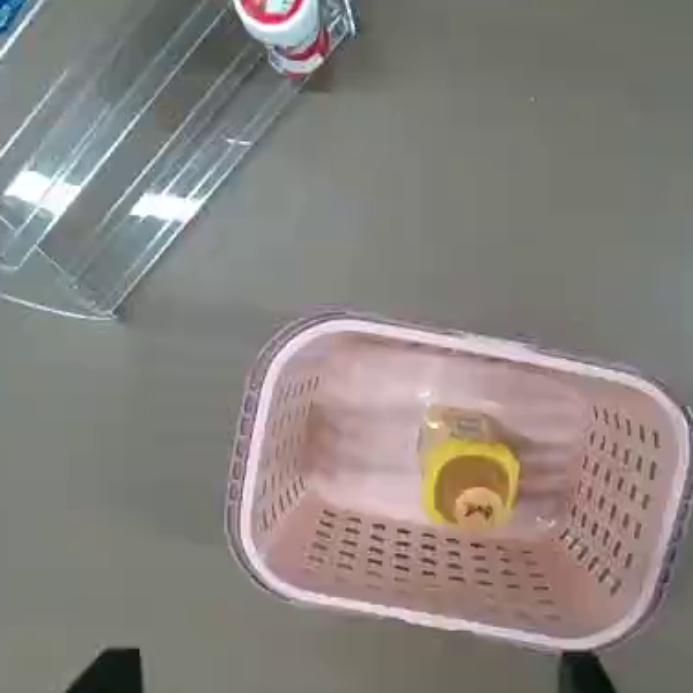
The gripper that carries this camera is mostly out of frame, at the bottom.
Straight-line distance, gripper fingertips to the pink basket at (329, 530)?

That's about 0.405 meters.

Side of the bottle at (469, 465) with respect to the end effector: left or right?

I'd say right.

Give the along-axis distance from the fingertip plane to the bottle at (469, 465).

It's 0.299 meters.

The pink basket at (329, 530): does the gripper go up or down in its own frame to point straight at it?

Move the gripper down.

